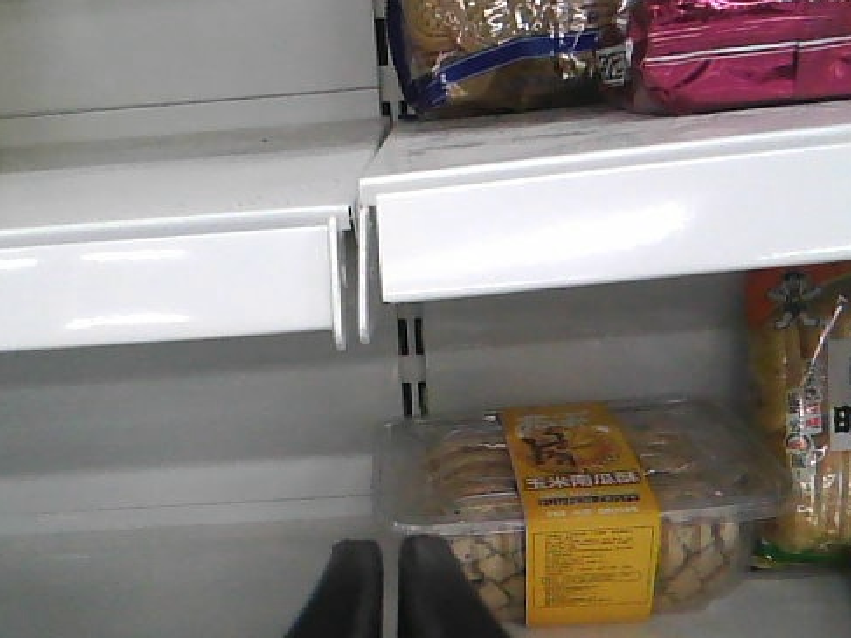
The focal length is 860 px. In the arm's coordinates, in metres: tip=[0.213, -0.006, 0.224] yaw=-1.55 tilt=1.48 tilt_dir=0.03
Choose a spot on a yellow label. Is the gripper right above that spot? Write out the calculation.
Yellow label: at (591, 514)
Where the gripper would land: (384, 599)
Error right in the picture ≈ 0.100 m
Error up in the picture ≈ 0.296 m
Picture right, in the arm's axes = (cos(yaw), sin(yaw)) = (cos(-1.55), sin(-1.55)) = (0.021, -1.000)
Picture up, in the arm's axes = (-sin(yaw), cos(yaw)) = (1.000, 0.021)
Move = error right × picture right + error up × picture up = 0.100 × (0.021, -1.000) + 0.296 × (1.000, 0.021) = (0.298, -0.094) m
New position = tip + move = (0.213, -0.006) + (0.298, -0.094) = (0.511, -0.100) m
Length of the move = √(0.298² + (-0.094)²) = 0.312 m
Lined up (within 0.02 m)? 0.312 ≥ 0.02, so no
